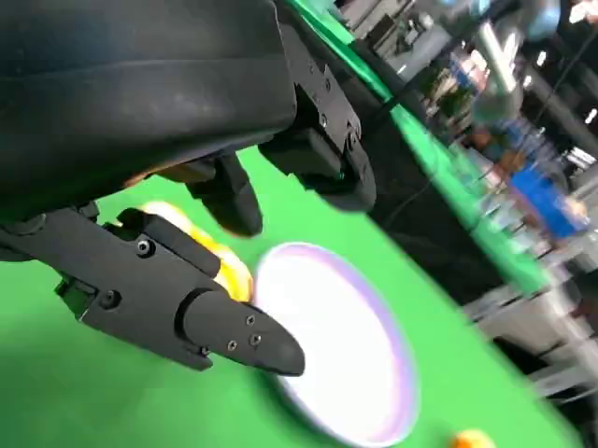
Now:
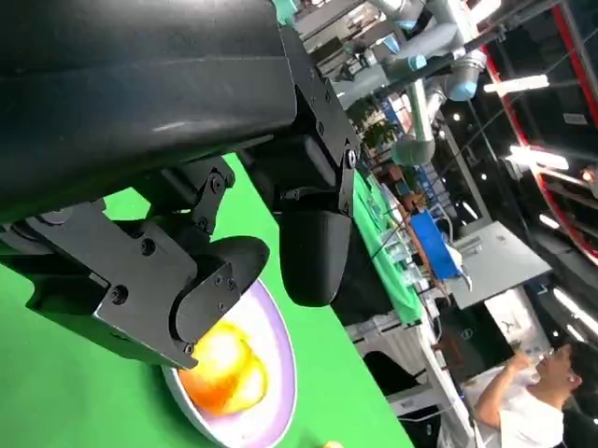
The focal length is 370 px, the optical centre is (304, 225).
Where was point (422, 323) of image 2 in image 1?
[549, 291]
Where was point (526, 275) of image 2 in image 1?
out of view
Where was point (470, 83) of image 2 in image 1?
[551, 9]
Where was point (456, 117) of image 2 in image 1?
[541, 55]
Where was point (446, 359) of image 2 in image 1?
[591, 326]
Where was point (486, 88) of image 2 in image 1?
[573, 9]
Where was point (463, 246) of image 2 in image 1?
[583, 196]
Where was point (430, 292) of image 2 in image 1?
[553, 255]
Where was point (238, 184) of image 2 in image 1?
hidden
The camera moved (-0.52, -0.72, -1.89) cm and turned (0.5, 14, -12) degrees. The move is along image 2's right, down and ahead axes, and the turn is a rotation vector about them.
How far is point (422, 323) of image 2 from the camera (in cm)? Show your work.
Same point in image 1: (549, 291)
Lens distortion: small
Corrected for the turn = (549, 291) rotated by (-0.5, -14, 12) degrees = (420, 322)
Disparity in x = 420 − 422 = -2 px, too small to triangulate
Depth ≈ 138.7 cm
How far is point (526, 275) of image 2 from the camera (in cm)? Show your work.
Same point in image 1: out of view, so can't triangulate
Depth ≈ 150.1 cm
